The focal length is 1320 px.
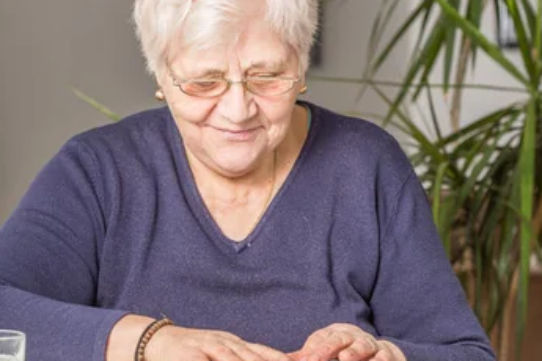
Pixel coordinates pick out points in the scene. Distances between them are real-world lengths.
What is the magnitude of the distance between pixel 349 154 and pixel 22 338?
79 centimetres

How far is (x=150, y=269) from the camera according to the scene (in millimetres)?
1945

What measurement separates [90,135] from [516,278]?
1.47 metres

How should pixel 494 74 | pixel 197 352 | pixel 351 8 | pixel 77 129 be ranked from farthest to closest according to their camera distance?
pixel 494 74, pixel 351 8, pixel 77 129, pixel 197 352

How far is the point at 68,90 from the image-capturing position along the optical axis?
11.8ft

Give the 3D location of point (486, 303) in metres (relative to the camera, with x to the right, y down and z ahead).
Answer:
(0.49, 0.28, 2.99)

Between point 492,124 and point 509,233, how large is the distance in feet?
0.84

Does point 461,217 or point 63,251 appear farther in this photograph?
point 461,217

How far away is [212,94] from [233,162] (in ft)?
0.37

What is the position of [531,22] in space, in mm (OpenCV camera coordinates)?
(576, -349, 2901)

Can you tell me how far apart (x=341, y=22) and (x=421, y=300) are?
10.1ft

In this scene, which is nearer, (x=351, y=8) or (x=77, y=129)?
(x=77, y=129)

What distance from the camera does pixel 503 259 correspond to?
2857 mm

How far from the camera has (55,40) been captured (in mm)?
3536

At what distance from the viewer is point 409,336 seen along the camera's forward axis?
6.32ft

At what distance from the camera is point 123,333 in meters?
1.60

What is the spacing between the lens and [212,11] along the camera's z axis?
1799 millimetres

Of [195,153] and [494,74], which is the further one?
[494,74]

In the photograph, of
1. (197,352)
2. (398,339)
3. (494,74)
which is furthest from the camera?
(494,74)

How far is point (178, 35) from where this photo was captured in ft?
6.01

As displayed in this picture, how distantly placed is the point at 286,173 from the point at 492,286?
1.08 metres

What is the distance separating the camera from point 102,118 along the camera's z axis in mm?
3770

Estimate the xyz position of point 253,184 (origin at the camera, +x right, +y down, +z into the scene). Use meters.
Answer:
(-0.03, 0.01, 2.02)
